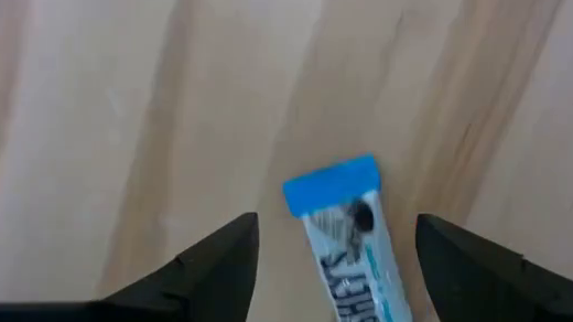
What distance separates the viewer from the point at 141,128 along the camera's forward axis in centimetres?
12.8

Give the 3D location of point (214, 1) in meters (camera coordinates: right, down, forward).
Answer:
(-0.024, -0.053, 0.120)

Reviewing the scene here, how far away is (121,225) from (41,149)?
3.8cm

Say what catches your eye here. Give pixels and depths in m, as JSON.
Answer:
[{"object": "blue-and-white candy bar", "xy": [349, 257], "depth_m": 0.124}]

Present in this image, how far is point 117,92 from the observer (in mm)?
126

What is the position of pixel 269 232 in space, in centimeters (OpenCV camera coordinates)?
(-0.6, 2.7, 13.5)

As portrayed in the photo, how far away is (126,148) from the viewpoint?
0.425ft

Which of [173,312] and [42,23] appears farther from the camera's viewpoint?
[42,23]

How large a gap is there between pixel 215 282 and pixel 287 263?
0.071 meters

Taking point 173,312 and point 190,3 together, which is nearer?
point 173,312

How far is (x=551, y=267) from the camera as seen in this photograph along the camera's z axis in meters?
0.137

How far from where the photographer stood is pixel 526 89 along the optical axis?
12.4 centimetres

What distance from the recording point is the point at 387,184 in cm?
13.1

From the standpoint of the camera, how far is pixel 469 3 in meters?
0.119

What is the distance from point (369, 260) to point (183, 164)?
75 mm

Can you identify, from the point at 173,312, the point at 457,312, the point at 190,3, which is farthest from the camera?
the point at 190,3

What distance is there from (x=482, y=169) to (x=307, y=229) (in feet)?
0.228

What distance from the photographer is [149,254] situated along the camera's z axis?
137 millimetres
